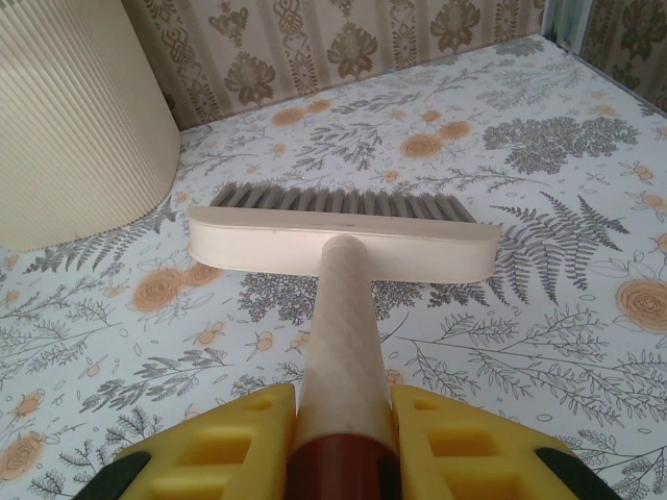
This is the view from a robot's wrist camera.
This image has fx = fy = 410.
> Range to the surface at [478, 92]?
The surface at [478, 92] has a depth from the camera of 45.7 centimetres.
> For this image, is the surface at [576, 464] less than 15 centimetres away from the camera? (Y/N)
Y
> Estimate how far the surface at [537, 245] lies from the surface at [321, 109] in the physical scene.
The actual distance between the surface at [321, 109] and the surface at [537, 245] is close to 30.8 centimetres.
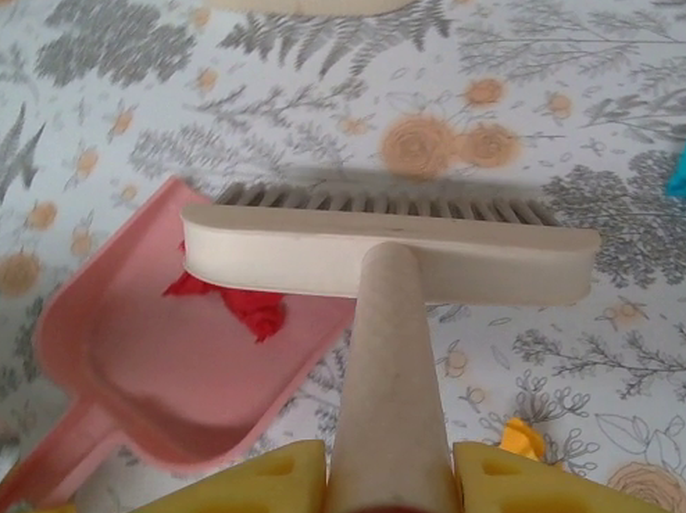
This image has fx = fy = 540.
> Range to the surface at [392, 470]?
The surface at [392, 470] has a depth from the camera of 8.2 centimetres.
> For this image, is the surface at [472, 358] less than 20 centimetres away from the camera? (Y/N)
N
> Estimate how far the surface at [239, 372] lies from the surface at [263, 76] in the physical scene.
The actual distance between the surface at [263, 76] and the surface at [239, 372] is close to 19.5 centimetres.
